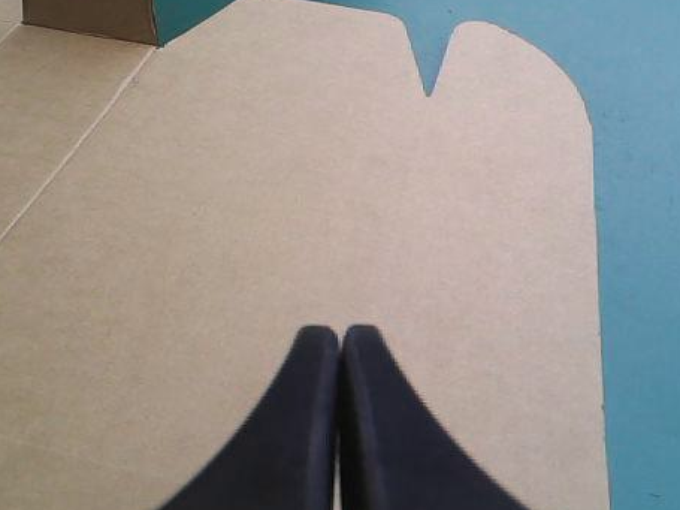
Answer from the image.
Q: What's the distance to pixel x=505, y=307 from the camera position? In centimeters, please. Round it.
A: It's about 35 cm away.
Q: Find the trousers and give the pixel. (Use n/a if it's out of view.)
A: n/a
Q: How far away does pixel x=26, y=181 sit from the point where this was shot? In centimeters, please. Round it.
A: Its depth is about 38 cm.
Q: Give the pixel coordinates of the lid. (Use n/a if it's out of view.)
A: x=299, y=202
